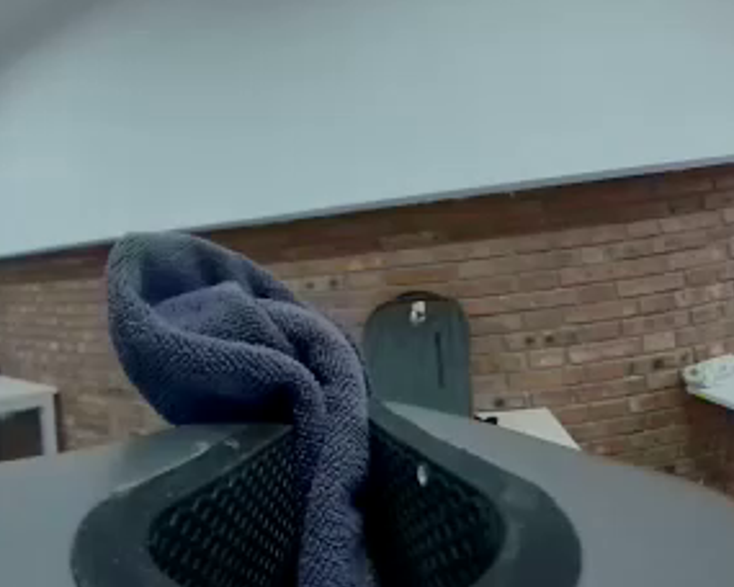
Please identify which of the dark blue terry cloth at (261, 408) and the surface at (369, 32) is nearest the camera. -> the dark blue terry cloth at (261, 408)
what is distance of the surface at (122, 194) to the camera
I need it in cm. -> ~136.2 centimetres
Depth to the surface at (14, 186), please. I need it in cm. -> ~156.3 centimetres
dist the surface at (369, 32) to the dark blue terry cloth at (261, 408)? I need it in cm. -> ~138.5 centimetres
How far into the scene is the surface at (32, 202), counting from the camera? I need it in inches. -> ~59.6 inches
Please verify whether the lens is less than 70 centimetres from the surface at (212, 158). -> no
